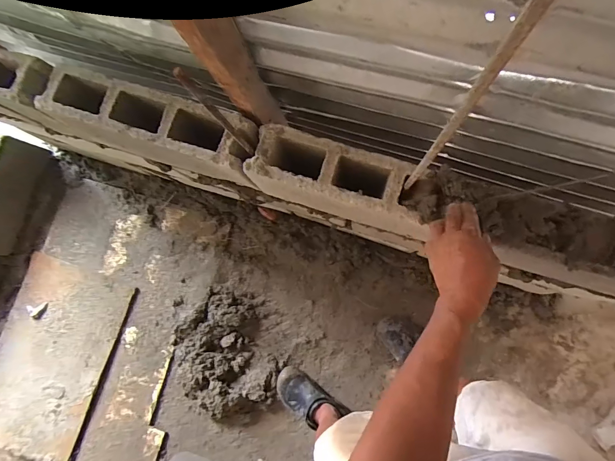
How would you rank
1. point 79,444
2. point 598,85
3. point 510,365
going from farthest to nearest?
point 79,444 > point 510,365 > point 598,85

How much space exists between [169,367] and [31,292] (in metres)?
0.557

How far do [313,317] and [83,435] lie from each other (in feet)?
2.796

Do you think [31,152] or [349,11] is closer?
[349,11]

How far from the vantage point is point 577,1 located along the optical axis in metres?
0.282

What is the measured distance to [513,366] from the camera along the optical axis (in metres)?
1.101

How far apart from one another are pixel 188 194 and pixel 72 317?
1.898 ft

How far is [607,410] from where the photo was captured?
1049 mm

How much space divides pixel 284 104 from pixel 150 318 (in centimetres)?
90.9

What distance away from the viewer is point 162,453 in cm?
119.9

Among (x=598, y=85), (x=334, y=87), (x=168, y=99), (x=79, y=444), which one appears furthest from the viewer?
(x=79, y=444)

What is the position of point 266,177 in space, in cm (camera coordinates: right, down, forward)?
(-6.7, -9.1, 61.0)

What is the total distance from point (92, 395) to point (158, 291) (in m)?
0.407

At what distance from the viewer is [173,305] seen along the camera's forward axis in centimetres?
125.8

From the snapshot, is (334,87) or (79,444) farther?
(79,444)

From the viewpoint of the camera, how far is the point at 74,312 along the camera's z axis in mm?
1280

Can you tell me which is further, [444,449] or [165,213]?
[165,213]

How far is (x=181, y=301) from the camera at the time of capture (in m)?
1.268

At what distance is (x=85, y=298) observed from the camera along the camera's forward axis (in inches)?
50.64

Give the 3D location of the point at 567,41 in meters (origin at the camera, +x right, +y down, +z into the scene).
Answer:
(0.251, -0.181, 0.324)

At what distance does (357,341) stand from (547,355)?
2.013 feet

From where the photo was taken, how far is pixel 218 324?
1193 millimetres

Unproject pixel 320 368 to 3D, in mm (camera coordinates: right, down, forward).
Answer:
(47, 465, 1189)
